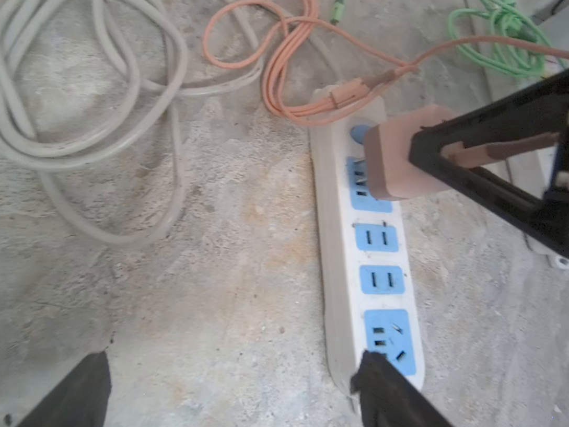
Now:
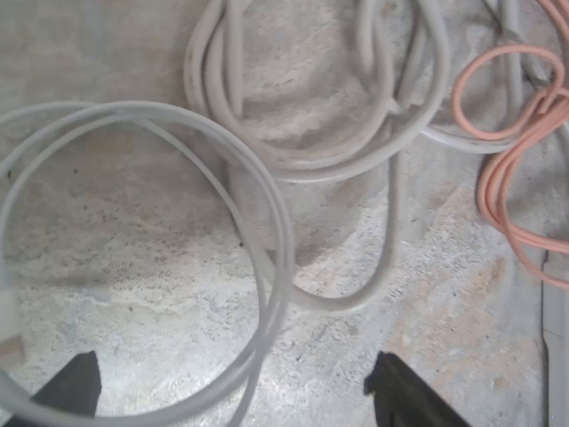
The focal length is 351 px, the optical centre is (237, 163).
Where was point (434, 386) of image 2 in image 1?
[299, 242]
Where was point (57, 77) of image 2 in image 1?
out of view
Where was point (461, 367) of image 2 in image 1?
[318, 224]
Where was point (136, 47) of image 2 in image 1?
out of view
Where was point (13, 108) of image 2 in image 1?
out of view
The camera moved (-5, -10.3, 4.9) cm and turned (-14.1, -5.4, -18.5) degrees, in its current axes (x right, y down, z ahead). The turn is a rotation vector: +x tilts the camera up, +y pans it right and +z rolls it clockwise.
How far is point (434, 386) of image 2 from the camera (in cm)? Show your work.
In image 1: (299, 242)
Lens distortion: small, but non-square pixels can throw off triangulation
Depth ≈ 18.3 cm
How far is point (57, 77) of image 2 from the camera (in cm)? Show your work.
In image 1: out of view, so can't triangulate
Depth ≈ 12.1 cm
